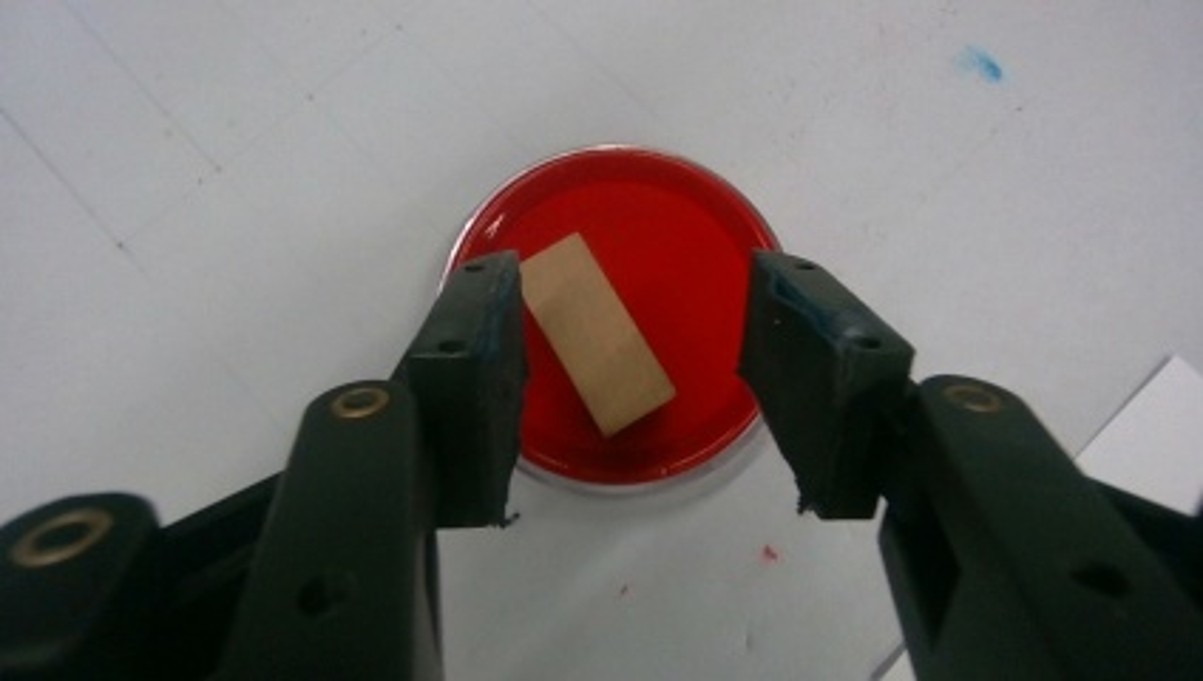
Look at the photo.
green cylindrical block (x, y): Green cylindrical block not found.
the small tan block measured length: 0.033 m.
